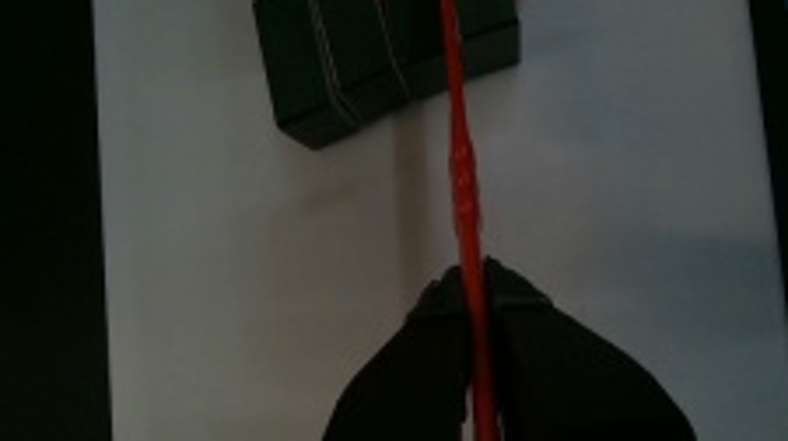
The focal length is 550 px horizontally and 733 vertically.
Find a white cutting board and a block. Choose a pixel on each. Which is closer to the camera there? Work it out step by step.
White cutting board: at (250, 274), depth ≈ 22.6 cm
Block: at (306, 106), depth ≈ 18.6 cm
Compare the depths: 18.6 < 22.6
Answer: block
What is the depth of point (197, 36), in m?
0.234
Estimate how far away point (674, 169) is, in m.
0.204
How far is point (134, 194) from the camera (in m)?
0.235
